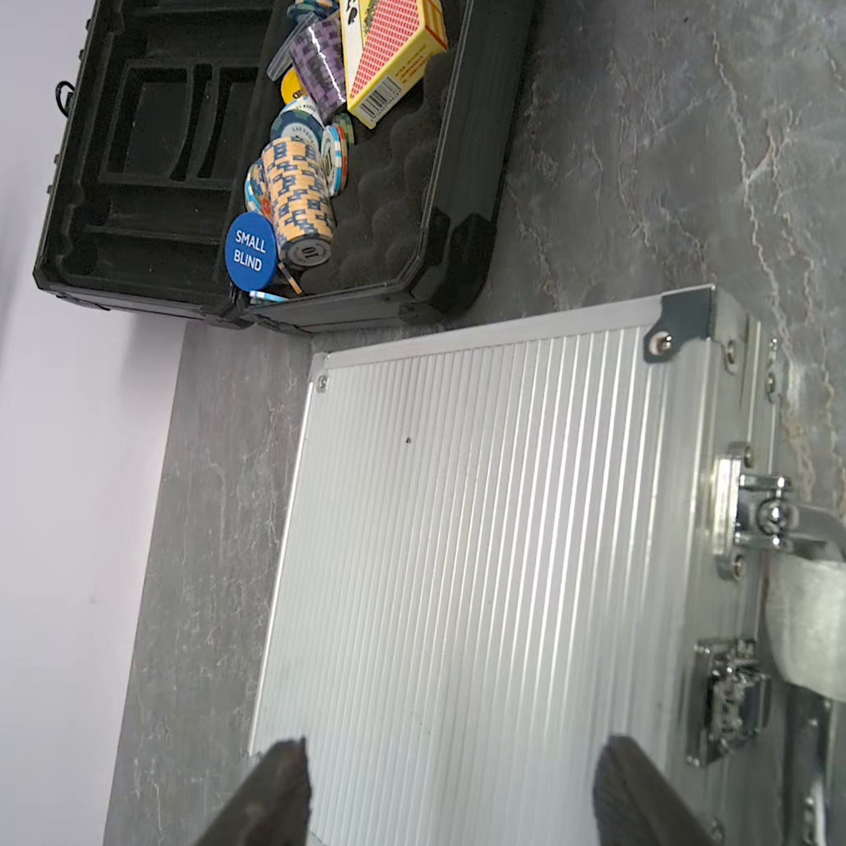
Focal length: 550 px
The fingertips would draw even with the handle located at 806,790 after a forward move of 42mm.
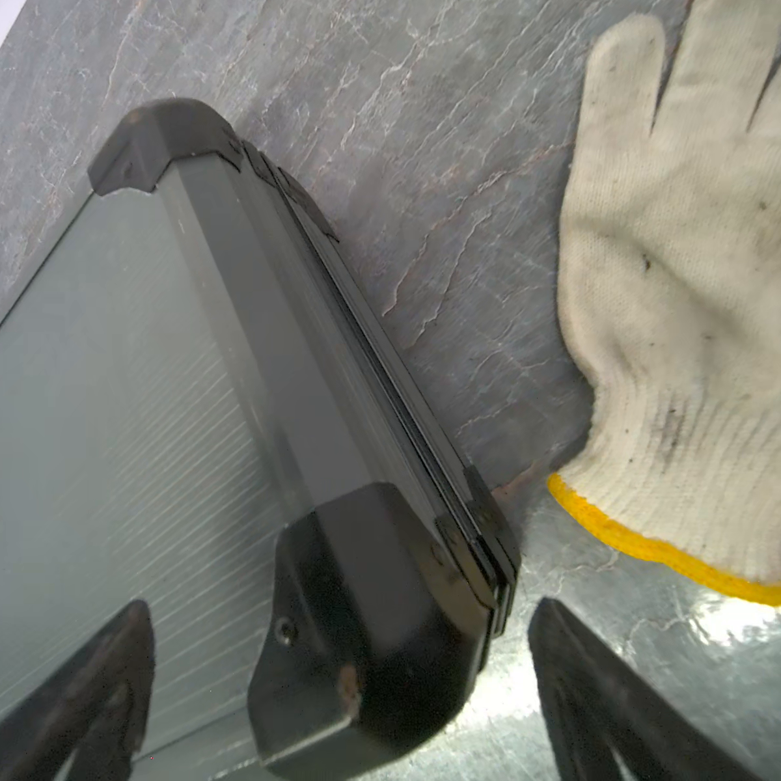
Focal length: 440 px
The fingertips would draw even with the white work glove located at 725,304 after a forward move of 82mm.
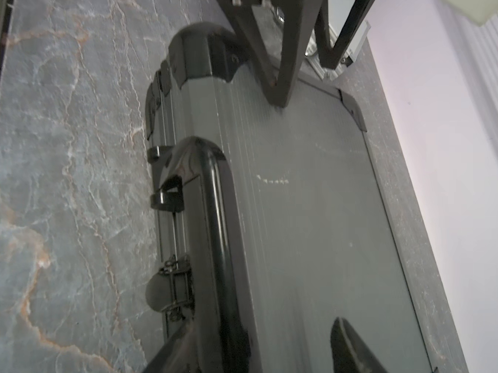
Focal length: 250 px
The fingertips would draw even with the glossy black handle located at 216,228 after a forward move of 29mm.
